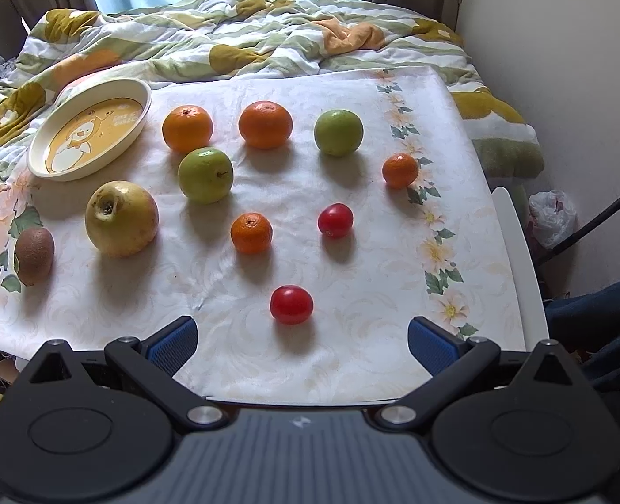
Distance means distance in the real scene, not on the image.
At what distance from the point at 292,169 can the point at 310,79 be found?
189 millimetres

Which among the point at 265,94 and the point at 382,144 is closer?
the point at 382,144

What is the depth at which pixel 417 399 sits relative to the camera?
0.06 meters

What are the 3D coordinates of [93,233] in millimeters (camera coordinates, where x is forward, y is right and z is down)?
(241, -187, -15)

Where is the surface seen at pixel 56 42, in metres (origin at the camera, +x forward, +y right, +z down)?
(0.716, -0.891, -0.732)

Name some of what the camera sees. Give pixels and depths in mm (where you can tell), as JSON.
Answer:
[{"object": "floral white cloth", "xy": [363, 257], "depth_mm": 288}, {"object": "white bag", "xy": [552, 216], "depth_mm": 645}, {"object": "wall", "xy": [561, 58]}]

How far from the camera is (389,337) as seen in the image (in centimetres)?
25.2

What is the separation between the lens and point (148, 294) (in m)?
0.26

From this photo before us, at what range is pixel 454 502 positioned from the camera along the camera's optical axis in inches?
1.36

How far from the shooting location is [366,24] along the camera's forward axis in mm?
820

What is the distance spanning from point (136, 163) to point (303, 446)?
1.225 feet

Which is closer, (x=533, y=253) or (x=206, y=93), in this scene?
(x=206, y=93)

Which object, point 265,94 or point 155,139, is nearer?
point 155,139

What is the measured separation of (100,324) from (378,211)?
28.1 centimetres

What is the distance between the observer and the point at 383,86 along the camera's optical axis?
42.3 cm

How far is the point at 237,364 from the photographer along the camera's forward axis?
23.7 centimetres

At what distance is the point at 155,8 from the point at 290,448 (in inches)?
61.85

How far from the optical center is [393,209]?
0.32m
